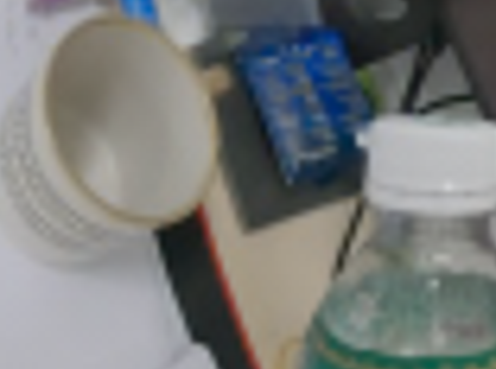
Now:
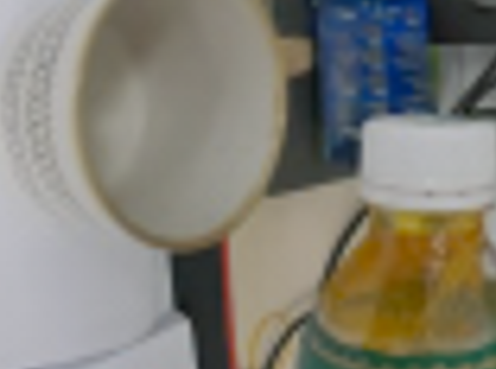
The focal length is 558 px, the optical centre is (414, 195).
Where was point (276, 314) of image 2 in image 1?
[296, 339]
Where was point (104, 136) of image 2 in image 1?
[89, 191]
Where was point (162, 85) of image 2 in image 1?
[124, 139]
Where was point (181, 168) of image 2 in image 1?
[152, 190]
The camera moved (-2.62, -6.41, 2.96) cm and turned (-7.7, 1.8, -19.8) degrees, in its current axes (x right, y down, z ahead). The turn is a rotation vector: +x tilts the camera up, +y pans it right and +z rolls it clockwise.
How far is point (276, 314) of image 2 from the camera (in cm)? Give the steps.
Match in image 1: (296, 339)
Lens distortion: too large to triangulate
Depth ≈ 34.9 cm
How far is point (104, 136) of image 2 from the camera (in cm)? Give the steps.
Match in image 1: (89, 191)
Lens distortion: too large to triangulate
Depth ≈ 19.9 cm
